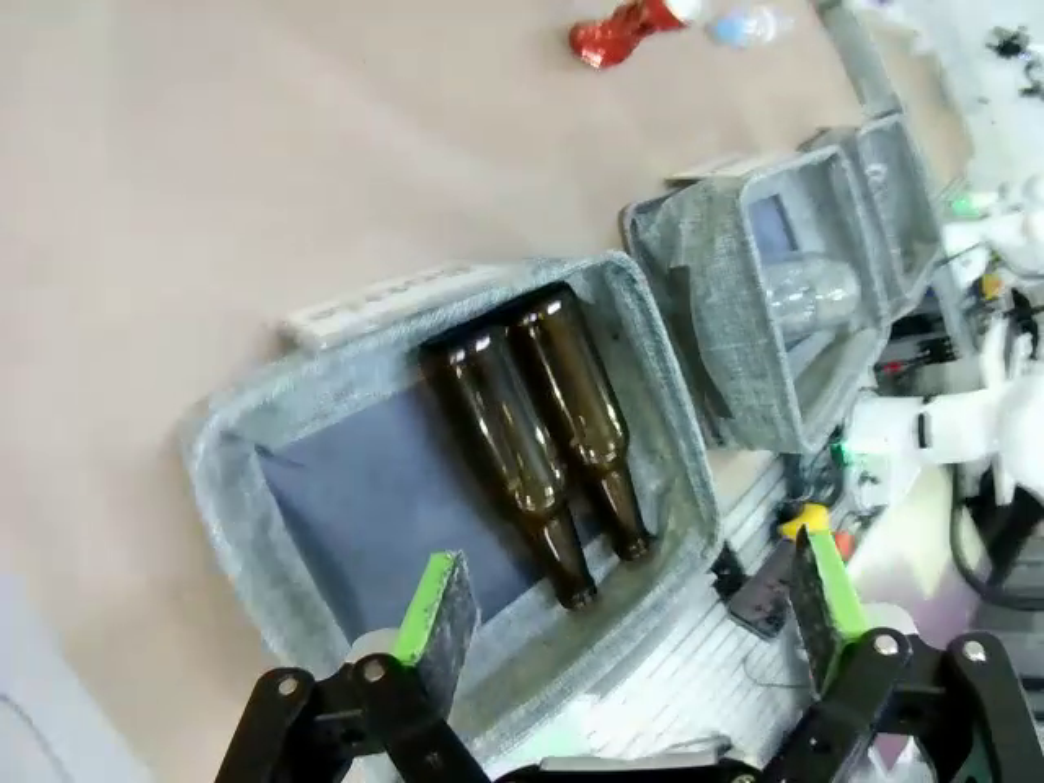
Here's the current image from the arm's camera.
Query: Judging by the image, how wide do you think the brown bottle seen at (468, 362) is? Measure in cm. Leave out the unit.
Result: 4.7
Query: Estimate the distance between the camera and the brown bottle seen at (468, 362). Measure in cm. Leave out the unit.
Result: 32.2
